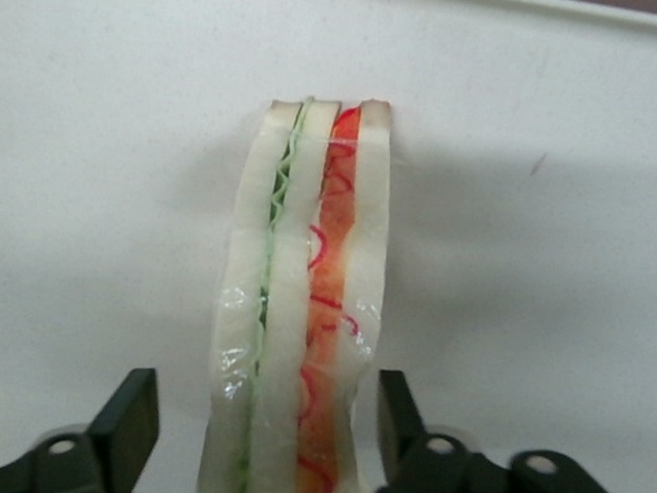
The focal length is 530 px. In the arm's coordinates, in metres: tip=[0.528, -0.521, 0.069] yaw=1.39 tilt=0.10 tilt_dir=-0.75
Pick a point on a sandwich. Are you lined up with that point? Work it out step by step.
Sandwich: pixel (307, 322)
Spot straight below the gripper: (270, 389)
Error right in the picture ≈ 0.012 m
Error up in the picture ≈ 0.026 m
Picture right, in the arm's axes = (cos(yaw), sin(yaw)) = (cos(1.39), sin(1.39)) = (0.180, 0.984)
Picture up, in the arm's axes = (-sin(yaw), cos(yaw)) = (-0.984, 0.180)
Move = error right × picture right + error up × picture up = 0.012 × (0.180, 0.984) + 0.026 × (-0.984, 0.180) = (-0.023, 0.016) m
New position = tip + move = (0.528, -0.521) + (-0.023, 0.016) = (0.505, -0.505) m
Length of the move = √((-0.023)² + 0.016²) = 0.028 m
Lined up (within 0.02 m)? 0.028 ≥ 0.02, so no
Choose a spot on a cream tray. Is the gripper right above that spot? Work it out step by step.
Cream tray: pixel (74, 89)
Spot straight below the gripper: (270, 389)
Error right in the picture ≈ -0.080 m
Error up in the picture ≈ 0.090 m
Picture right, in the arm's axes = (cos(yaw), sin(yaw)) = (cos(1.39), sin(1.39)) = (0.180, 0.984)
Picture up, in the arm's axes = (-sin(yaw), cos(yaw)) = (-0.984, 0.180)
Move = error right × picture right + error up × picture up = -0.080 × (0.180, 0.984) + 0.090 × (-0.984, 0.180) = (-0.103, -0.063) m
New position = tip + move = (0.528, -0.521) + (-0.103, -0.063) = (0.425, -0.584) m
Length of the move = √((-0.103)² + (-0.063)²) = 0.121 m
Lined up (within 0.02 m)? 0.121 ≥ 0.02, so no
